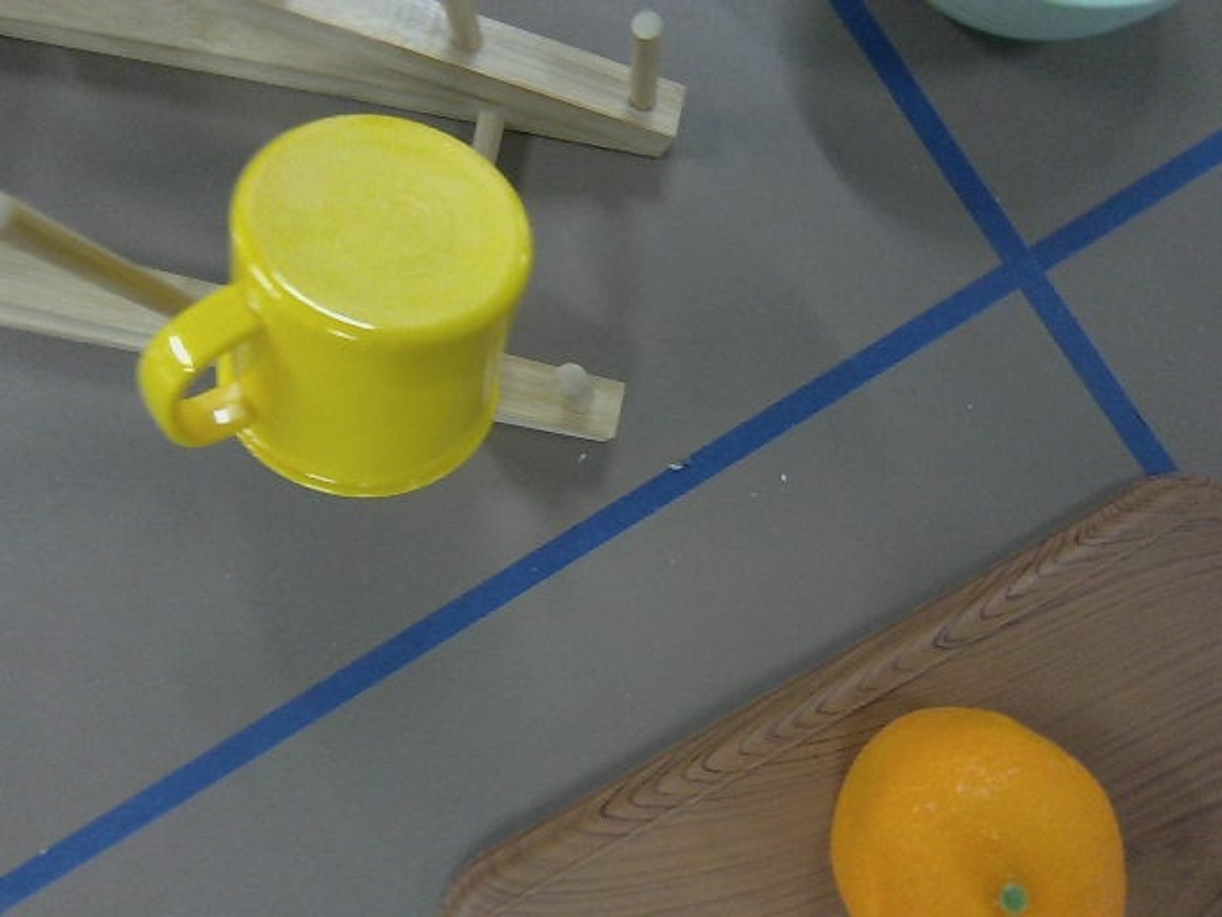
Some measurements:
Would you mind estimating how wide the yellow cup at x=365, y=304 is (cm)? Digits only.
6.3
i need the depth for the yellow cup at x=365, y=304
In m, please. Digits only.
0.187
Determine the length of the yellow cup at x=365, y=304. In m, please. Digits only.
0.096
